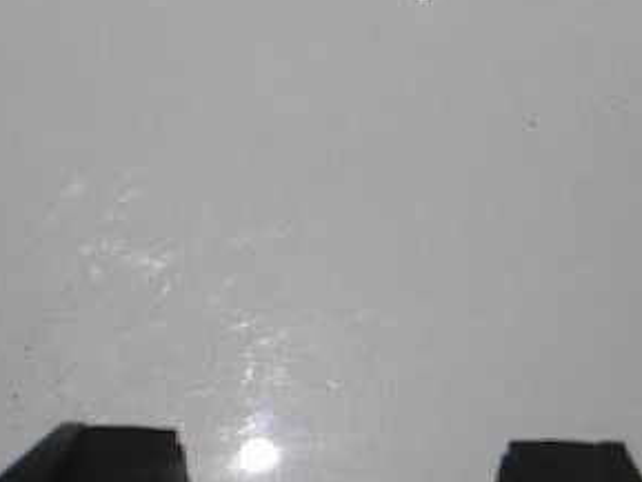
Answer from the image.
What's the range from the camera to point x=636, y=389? Somewhere near 363 mm.
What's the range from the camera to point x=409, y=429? Somewhere near 359 mm.
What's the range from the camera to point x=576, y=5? Somewhere near 499 mm.
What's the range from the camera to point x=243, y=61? Somewhere near 490 mm.
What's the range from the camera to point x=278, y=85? Somewhere near 478 mm.
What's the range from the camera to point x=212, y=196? Somewhere near 435 mm.
